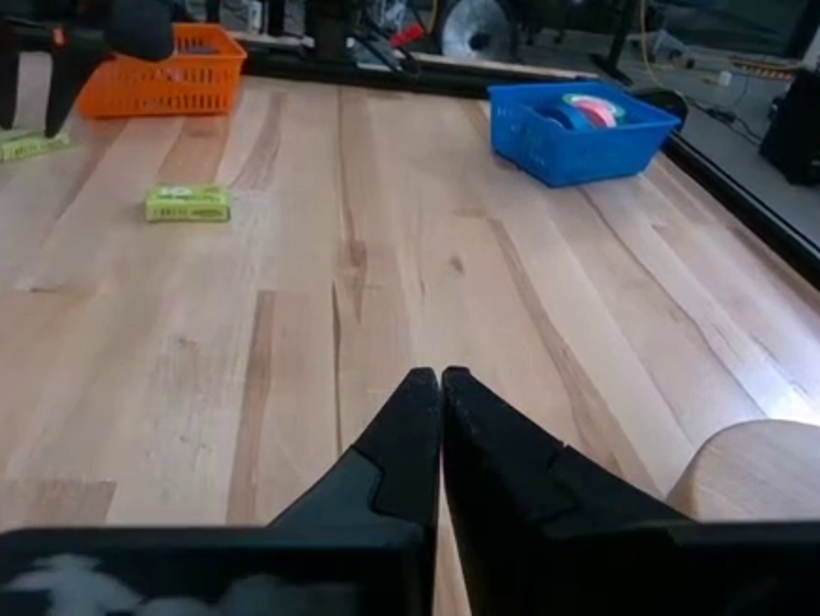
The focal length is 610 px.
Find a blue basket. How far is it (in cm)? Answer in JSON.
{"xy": [583, 130], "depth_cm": 49.9}
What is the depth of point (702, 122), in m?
3.638
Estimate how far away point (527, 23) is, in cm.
391.2
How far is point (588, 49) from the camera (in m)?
3.939
